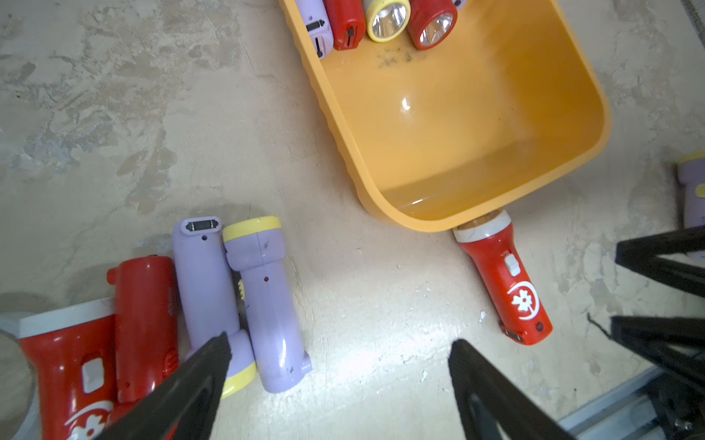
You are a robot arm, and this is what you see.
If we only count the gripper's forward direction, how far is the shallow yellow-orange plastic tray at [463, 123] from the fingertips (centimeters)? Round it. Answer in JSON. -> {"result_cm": 23}
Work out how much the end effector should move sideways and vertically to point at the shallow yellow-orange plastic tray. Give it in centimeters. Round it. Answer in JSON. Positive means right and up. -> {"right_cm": 14, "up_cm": 5}
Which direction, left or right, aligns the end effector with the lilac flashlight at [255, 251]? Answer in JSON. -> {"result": "left"}
